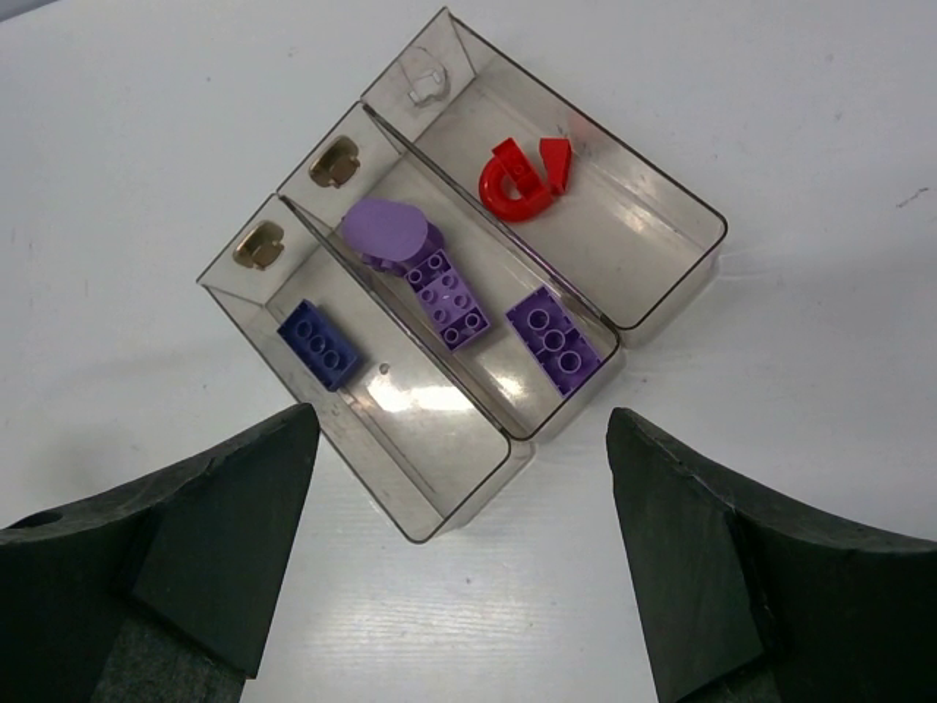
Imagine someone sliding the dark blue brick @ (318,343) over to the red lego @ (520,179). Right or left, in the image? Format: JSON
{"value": "right"}
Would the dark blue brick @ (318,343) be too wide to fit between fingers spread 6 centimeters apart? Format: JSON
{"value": false}
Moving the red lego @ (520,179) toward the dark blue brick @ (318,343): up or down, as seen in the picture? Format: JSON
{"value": "down"}
